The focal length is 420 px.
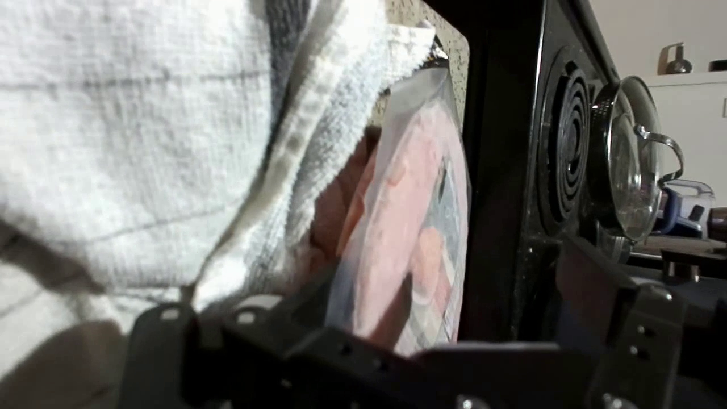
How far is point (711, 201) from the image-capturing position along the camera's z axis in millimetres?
1460

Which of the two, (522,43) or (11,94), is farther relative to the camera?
(522,43)

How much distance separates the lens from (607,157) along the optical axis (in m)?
0.512

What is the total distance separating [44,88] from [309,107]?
6.2cm

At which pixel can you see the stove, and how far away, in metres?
[499,228], 0.322 metres

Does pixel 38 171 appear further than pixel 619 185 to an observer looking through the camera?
No

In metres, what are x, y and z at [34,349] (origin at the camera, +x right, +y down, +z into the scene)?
(-0.089, 0.039, 0.112)

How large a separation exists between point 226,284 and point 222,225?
2.1cm

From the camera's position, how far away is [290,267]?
0.156m

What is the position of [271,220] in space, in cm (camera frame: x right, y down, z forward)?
(-3.1, 0.5, 13.9)

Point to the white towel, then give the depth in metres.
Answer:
[142, 147], 0.102 metres

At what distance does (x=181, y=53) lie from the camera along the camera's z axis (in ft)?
0.329

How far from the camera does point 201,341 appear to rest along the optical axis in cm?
9.9

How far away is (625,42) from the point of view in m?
1.823

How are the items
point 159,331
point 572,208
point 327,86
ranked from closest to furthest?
1. point 159,331
2. point 327,86
3. point 572,208

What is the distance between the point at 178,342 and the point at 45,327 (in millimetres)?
49

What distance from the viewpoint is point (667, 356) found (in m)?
0.084

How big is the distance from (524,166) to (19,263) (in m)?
0.295

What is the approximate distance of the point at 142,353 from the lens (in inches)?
3.55
